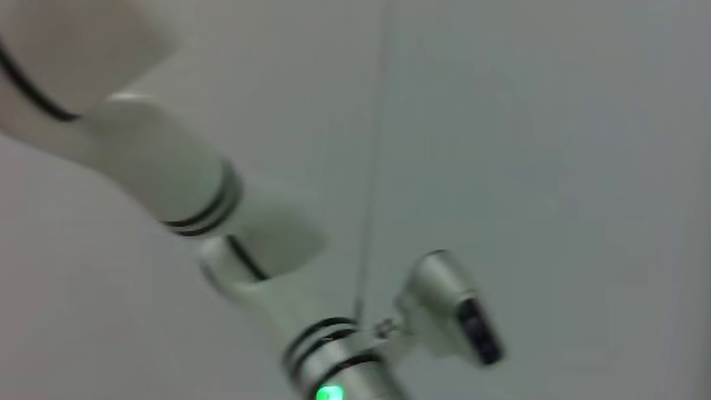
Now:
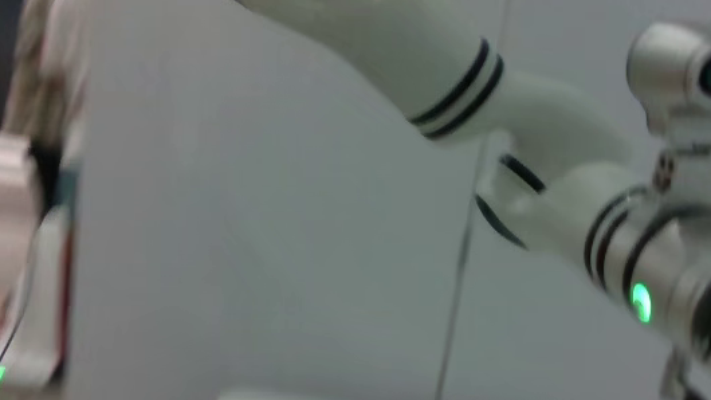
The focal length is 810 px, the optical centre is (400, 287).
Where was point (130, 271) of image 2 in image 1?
[2, 368]
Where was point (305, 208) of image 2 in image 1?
[190, 290]
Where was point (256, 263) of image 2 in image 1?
[141, 350]
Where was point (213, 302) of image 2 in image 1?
[95, 395]
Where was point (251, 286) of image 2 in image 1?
[136, 374]
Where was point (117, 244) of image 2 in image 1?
out of view
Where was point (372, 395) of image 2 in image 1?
out of view
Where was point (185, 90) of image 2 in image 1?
[57, 176]
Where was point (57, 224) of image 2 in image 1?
out of view
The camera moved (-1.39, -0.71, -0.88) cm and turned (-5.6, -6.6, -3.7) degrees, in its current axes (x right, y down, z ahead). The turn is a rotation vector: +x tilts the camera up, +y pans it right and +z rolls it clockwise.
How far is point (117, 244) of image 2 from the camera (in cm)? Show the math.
In image 1: out of view, so can't triangulate
Depth by eye ≈ 82.0 cm
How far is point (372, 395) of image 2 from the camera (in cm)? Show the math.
In image 1: out of view, so can't triangulate
Depth by eye ≈ 84.0 cm
